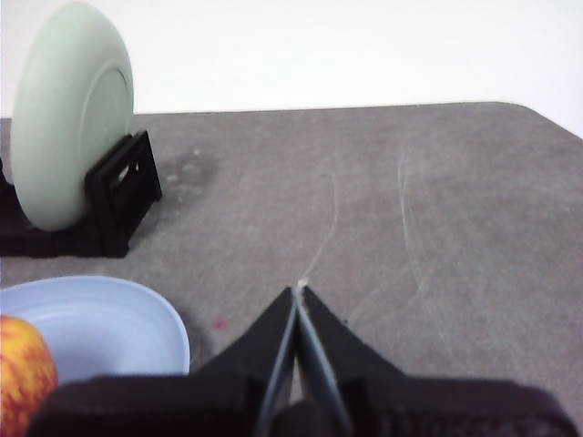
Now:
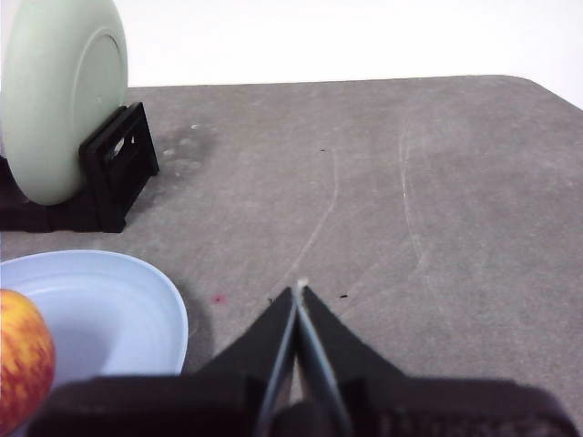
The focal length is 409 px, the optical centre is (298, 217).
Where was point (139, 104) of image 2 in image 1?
[144, 132]
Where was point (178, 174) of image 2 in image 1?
[180, 199]
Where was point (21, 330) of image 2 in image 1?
[26, 358]
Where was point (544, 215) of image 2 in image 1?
[541, 240]
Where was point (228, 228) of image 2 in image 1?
[229, 253]
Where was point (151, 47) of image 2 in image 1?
[156, 76]
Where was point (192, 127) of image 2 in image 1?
[195, 153]
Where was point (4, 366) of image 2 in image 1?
[8, 394]
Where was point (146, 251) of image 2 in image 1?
[148, 277]
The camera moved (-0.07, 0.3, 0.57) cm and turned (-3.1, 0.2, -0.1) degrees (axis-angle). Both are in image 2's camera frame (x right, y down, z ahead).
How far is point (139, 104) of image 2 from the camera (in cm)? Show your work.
In image 1: (144, 132)
Lens distortion: small
With the camera's turn undone = (144, 132) rotated by (3.1, -0.2, 0.1) degrees = (141, 108)
Disparity in y = 108 - 104 = 4 px, too small to triangulate
Depth: about 41.2 cm
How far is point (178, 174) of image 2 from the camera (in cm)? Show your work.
In image 1: (180, 199)
Lens distortion: small
With the camera's turn undone = (180, 199) rotated by (3.1, -0.2, 0.1) degrees = (178, 177)
Disparity in y = 177 - 174 = 3 px, too small to triangulate
Depth: about 44.6 cm
